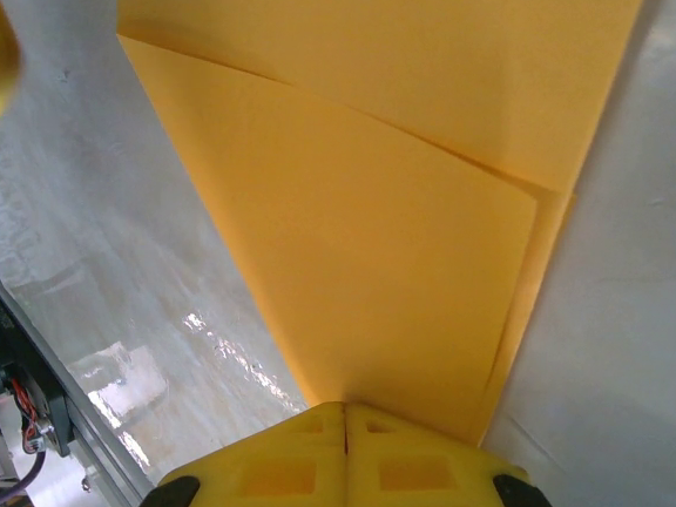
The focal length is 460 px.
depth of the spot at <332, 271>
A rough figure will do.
about 8 centimetres
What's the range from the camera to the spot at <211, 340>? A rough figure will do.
about 13 centimetres
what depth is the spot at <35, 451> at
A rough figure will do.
about 36 centimetres
